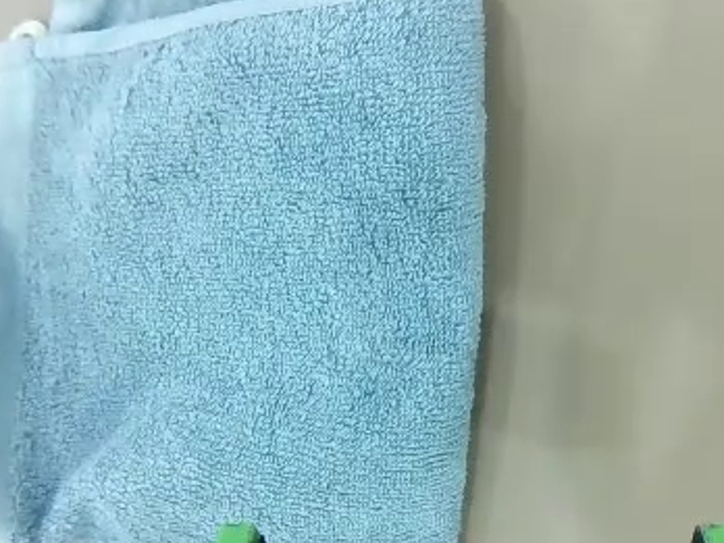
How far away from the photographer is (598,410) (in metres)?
0.188

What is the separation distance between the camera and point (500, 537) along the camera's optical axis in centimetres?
20.8

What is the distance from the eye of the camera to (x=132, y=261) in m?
0.241

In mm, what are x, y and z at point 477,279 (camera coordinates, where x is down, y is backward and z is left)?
(2, -189, -29)

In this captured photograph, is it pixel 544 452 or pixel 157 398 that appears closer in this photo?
pixel 544 452

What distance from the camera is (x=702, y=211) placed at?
0.168 meters

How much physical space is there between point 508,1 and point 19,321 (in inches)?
8.33

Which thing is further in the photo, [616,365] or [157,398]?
[157,398]

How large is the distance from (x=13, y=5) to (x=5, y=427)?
6.54 inches

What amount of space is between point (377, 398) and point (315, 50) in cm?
9.6

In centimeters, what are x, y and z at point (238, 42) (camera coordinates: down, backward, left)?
(-6.4, -20.3, 3.5)

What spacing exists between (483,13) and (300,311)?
0.097 m

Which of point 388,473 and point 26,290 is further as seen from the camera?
point 26,290

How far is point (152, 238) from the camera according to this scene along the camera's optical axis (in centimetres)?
23.4

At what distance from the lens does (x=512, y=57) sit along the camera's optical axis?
183 mm

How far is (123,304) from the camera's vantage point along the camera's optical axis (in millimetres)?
246

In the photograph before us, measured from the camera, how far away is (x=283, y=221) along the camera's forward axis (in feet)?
0.691

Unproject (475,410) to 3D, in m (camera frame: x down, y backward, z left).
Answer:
(0.038, -0.204, -0.031)

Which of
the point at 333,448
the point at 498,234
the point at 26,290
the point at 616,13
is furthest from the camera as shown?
the point at 26,290

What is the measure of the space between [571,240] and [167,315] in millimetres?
130

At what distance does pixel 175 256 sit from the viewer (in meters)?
0.233

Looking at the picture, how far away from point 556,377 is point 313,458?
77 mm

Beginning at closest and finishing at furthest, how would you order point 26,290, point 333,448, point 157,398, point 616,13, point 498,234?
point 616,13 < point 498,234 < point 333,448 < point 157,398 < point 26,290
